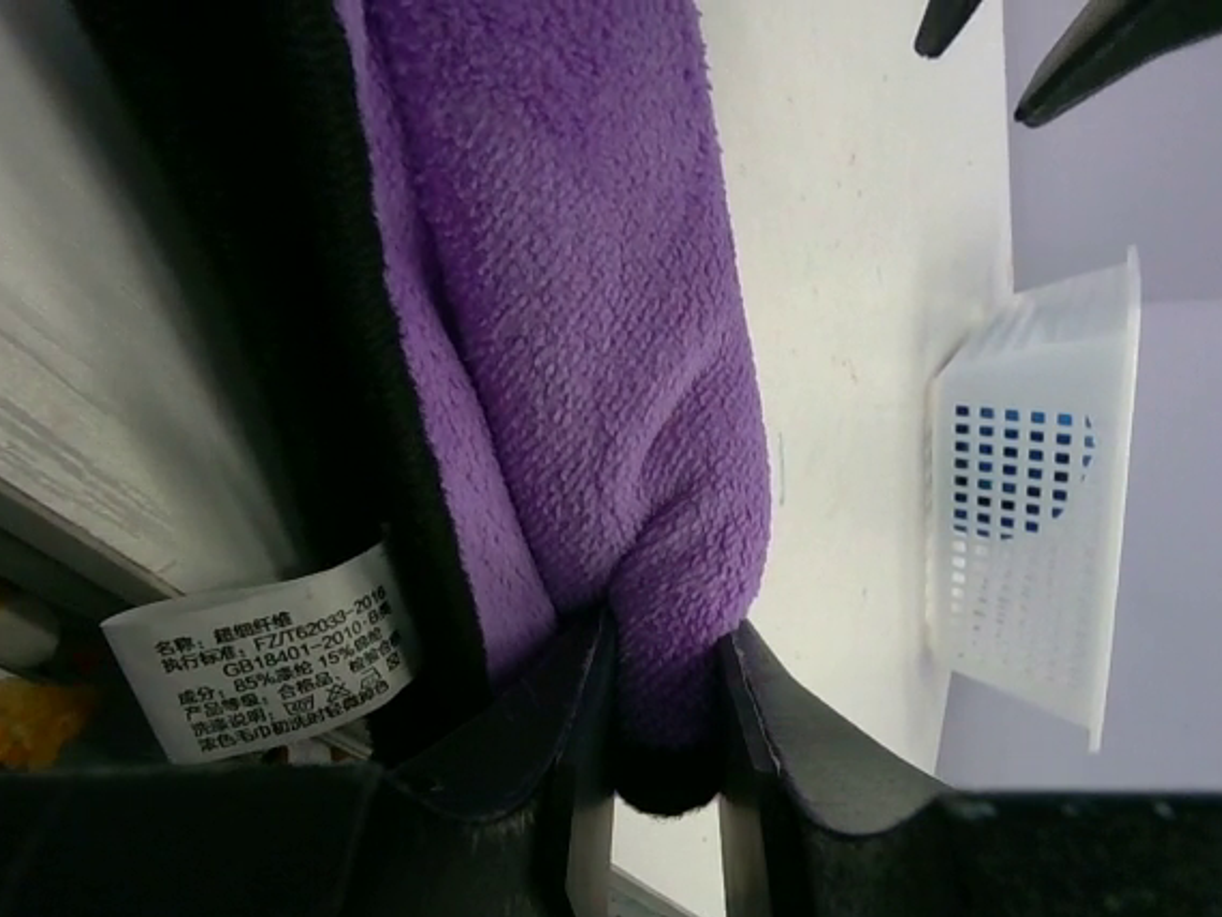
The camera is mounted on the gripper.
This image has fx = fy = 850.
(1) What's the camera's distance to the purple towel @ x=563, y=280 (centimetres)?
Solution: Depth: 10.7cm.
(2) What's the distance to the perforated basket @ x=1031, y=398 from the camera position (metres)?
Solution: It's about 0.445m away.
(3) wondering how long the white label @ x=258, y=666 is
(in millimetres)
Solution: Estimated 31mm.
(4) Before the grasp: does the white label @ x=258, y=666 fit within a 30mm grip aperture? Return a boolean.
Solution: True
